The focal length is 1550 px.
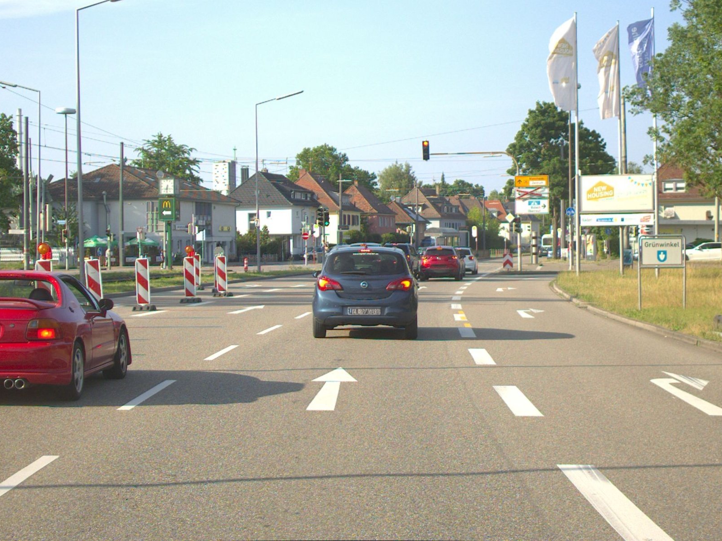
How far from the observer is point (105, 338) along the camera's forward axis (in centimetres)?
1521

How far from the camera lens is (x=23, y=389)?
13.3 meters

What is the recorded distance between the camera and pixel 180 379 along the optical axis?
1697 centimetres

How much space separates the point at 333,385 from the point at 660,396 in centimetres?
342

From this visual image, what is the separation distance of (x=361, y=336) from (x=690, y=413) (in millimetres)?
11447

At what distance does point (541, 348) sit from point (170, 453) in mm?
12558

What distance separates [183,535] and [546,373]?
10.9m

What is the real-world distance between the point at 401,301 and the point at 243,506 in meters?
15.0

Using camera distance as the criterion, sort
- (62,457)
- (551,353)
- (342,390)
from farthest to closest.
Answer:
(551,353) → (342,390) → (62,457)

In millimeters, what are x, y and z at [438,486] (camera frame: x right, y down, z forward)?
(496, 1369, 9864)

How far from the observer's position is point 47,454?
10928mm

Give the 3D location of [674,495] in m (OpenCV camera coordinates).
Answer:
(1.93, 1.38, 9.55)

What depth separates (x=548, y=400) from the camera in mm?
15348

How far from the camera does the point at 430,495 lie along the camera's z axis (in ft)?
30.9

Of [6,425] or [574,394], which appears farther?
[574,394]

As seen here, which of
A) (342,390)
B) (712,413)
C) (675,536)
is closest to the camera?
(675,536)

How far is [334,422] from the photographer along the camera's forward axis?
43.4 feet

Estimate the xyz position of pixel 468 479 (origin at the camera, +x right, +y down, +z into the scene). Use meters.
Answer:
(0.70, 1.35, 10.08)

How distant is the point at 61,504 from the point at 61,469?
5.03 ft

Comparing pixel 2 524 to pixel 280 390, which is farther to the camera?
pixel 280 390

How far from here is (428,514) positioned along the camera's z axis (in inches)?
347

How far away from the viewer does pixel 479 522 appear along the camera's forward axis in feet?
28.3

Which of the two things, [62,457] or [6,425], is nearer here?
[62,457]
